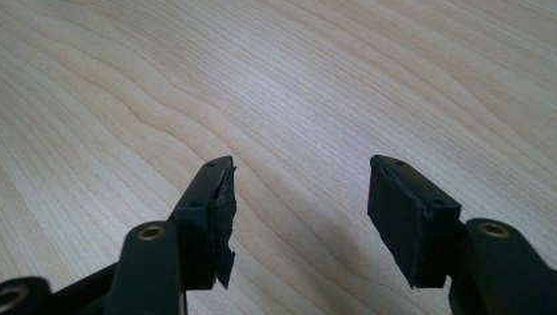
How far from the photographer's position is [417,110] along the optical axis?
0.493ft

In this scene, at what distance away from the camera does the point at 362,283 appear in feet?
0.397

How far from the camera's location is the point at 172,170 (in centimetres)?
14.7

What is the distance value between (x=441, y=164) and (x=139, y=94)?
0.166m

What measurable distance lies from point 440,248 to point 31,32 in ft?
0.867

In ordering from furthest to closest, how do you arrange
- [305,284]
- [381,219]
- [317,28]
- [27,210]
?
[317,28], [27,210], [305,284], [381,219]

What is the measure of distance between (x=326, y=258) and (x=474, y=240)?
0.072 metres

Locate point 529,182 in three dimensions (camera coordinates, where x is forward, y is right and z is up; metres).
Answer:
(0.132, 0.115, -0.011)

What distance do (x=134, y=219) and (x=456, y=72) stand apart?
18.3 centimetres

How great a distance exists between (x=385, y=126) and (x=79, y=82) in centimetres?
18.0

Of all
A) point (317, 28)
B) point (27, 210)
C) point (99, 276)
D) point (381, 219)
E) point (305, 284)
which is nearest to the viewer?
point (99, 276)

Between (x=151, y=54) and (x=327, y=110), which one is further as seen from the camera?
(x=151, y=54)

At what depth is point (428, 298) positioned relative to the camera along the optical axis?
11.7cm

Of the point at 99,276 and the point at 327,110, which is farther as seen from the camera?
the point at 327,110

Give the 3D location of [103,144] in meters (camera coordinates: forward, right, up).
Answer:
(0.156, -0.095, 0.007)

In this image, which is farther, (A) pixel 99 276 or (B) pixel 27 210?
(B) pixel 27 210

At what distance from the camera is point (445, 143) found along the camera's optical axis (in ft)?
0.466

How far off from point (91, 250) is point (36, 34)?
160mm

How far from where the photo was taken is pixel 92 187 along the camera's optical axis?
0.480 ft

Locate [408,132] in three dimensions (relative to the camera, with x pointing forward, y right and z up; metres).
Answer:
(0.146, 0.065, 0.012)

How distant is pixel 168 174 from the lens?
0.146 m

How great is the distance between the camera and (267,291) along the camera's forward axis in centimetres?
12.2

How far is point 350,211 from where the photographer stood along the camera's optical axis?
13.3cm
